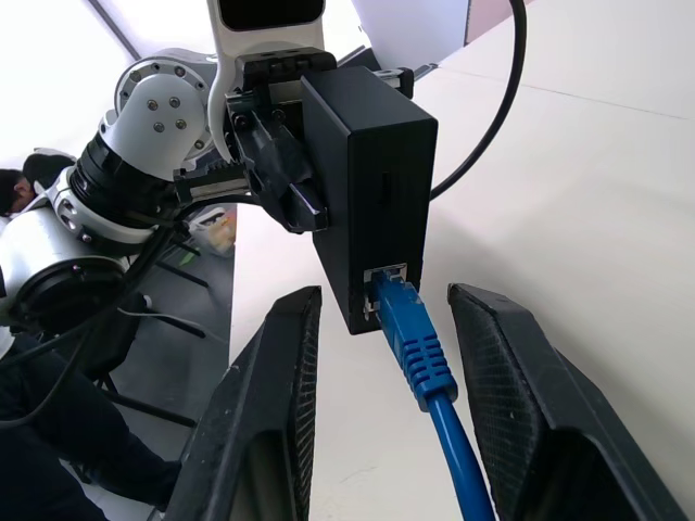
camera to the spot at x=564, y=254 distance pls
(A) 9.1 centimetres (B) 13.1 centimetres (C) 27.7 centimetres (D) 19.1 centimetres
C
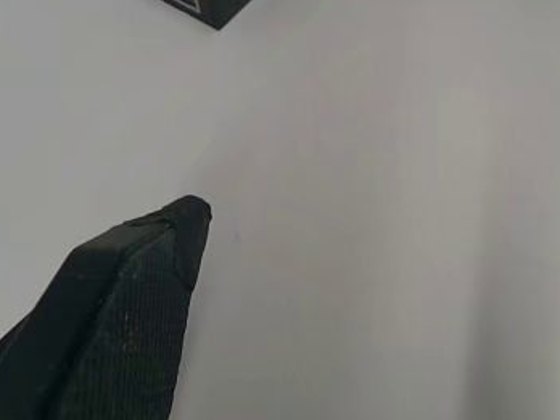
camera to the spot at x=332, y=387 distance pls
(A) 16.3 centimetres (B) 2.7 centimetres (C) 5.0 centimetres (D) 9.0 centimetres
A
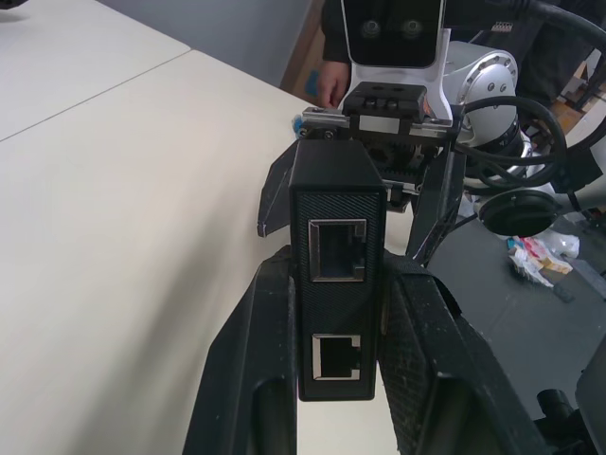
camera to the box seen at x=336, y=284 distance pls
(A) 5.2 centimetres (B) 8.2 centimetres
B
